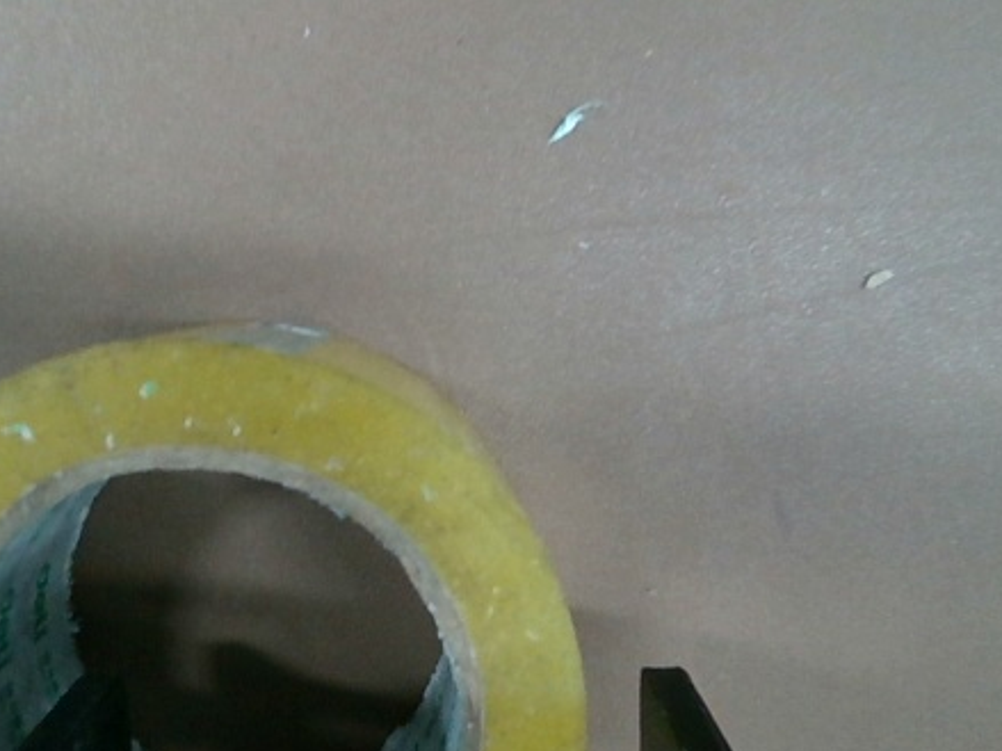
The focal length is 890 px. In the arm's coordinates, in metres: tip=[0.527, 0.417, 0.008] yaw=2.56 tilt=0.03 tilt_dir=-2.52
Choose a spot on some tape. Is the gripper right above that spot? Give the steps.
Tape: at (281, 414)
Where the gripper would land: (387, 669)
Error right in the picture ≈ -0.011 m
Error up in the picture ≈ 0.057 m
Picture right, in the arm's axes = (cos(yaw), sin(yaw)) = (cos(2.56), sin(2.56)) = (-0.836, 0.549)
Picture up, in the arm's axes = (-sin(yaw), cos(yaw)) = (-0.549, -0.836)
Move = error right × picture right + error up × picture up = -0.011 × (-0.836, 0.549) + 0.057 × (-0.549, -0.836) = (-0.022, -0.054) m
Goal = tip + move = (0.527, 0.417) + (-0.022, -0.054) = (0.505, 0.363) m
Distance to move = √((-0.022)² + (-0.054)²) = 0.058 m
Lined up (within 0.02 m)? 0.058 ≥ 0.02, so no
